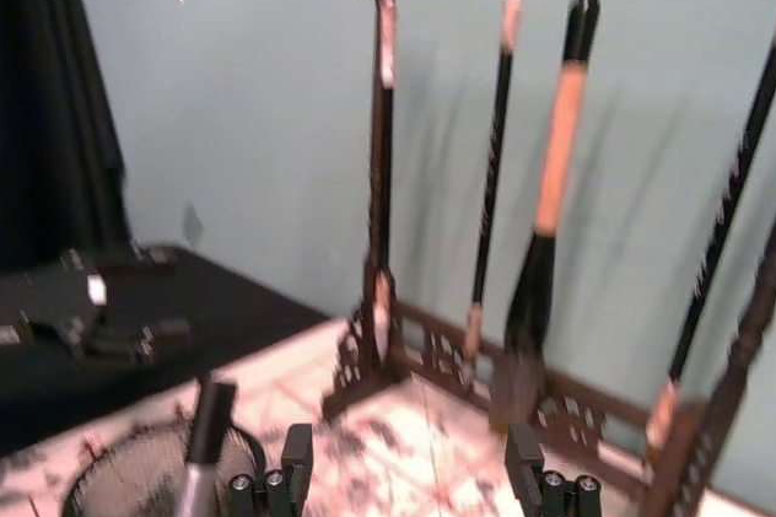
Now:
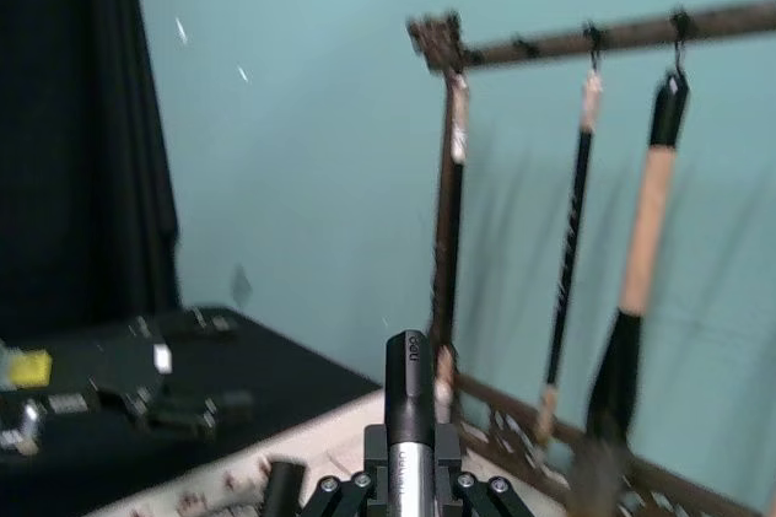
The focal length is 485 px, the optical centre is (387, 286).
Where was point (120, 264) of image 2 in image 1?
[64, 204]
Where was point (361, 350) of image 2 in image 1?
[310, 281]
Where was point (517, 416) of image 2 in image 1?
[449, 337]
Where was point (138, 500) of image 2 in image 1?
[87, 429]
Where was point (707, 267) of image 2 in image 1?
[630, 191]
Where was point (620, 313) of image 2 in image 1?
[534, 232]
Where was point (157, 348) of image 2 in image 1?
[91, 279]
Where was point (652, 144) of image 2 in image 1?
[565, 61]
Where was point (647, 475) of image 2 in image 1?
[558, 384]
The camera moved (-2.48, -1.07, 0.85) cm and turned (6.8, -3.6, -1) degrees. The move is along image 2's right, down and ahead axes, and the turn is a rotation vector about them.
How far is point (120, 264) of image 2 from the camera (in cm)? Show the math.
In image 1: (64, 204)
Lens distortion: small
With the camera's turn undone = (64, 204) rotated by (-6.8, 3.6, 1) degrees = (111, 259)
Shift in x = 111 - 120 = -9 px, too small to triangulate
Depth: about 90.6 cm
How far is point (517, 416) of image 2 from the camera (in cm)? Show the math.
In image 1: (449, 337)
Lens distortion: small
With the camera's turn undone = (449, 337) rotated by (-6.8, 3.6, 1) degrees = (480, 398)
Shift in x = 480 - 517 = -37 px
Pixels from centre = 480 - 387 = 93 px
Depth = (focal length * move right - pixels from centre * move ahead) / shift = (485 * (-2.48) - 93 * 0.85) / (-37) = (-1202.8 - 79.05) / (-37) = -1281.85 / (-37) = 34.6 cm
